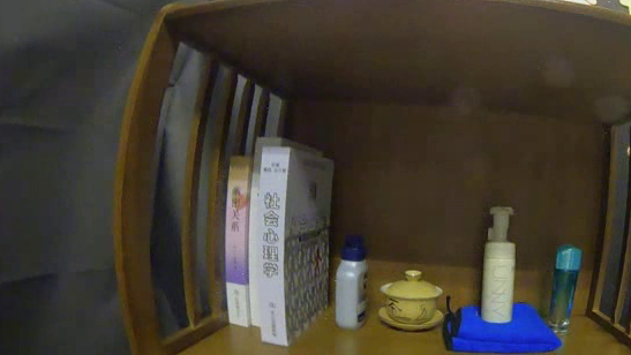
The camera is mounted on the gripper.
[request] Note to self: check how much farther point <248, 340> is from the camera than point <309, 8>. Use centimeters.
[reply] 12.1
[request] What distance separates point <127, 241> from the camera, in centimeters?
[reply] 29.5
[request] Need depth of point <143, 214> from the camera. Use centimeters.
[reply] 31.3
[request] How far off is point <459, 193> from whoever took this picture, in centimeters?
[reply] 54.0
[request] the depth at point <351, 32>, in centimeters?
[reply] 33.1
